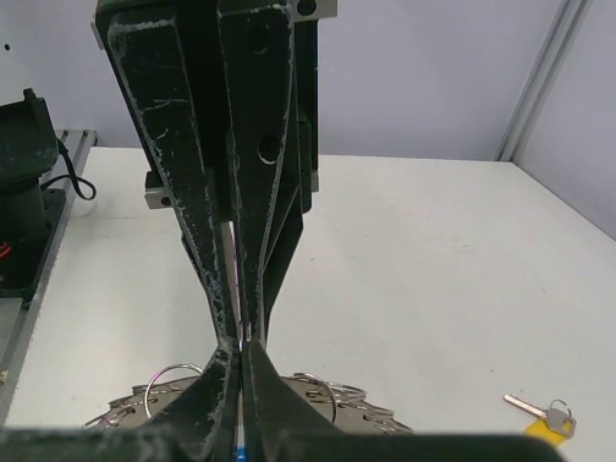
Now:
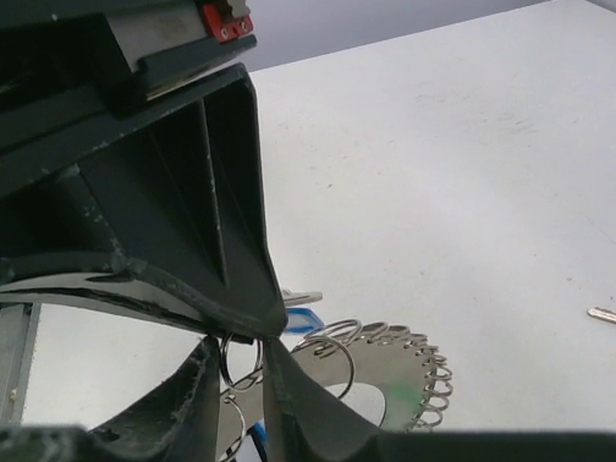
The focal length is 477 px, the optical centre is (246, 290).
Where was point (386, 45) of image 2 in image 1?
[368, 161]
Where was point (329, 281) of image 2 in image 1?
[305, 335]
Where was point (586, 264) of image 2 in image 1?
[505, 362]
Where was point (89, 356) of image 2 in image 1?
[85, 355]
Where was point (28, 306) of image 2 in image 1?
[26, 301]
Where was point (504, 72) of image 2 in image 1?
[457, 205]
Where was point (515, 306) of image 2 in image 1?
[450, 382]
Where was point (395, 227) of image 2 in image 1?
[362, 304]
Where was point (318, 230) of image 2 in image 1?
[299, 292]
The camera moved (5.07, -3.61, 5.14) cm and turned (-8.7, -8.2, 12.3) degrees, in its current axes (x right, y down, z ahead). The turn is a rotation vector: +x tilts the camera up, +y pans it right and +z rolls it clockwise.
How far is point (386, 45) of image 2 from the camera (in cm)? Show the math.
In image 1: (368, 161)
Lens distortion: small
Corrected for the turn = (368, 161) rotated by (8.7, 8.2, -12.3) degrees = (411, 38)
Disparity in x = 411 − 386 = 25 px
Pixels from centre = 411 − 246 = 165 px
Depth = (focal length × move right − pixels from centre × move ahead) ÷ disparity = (477 × 5.07 − 165 × 5.14) ÷ 25 = (2418.39 − 848.1) ÷ 25 = 1570.29 ÷ 25 = 62.8 cm
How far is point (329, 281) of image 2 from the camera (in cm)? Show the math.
In image 1: (305, 335)
Lens distortion: small
Corrected for the turn = (305, 335) rotated by (8.7, 8.2, -12.3) degrees = (376, 242)
Disparity in x = 376 − 329 = 47 px
Pixels from centre = 376 − 246 = 130 px
Depth = (focal length × move right − pixels from centre × move ahead) ÷ disparity = (477 × 5.07 − 130 × 5.14) ÷ 47 = (2418.39 − 668.2) ÷ 47 = 1750.19 ÷ 47 = 37.2 cm
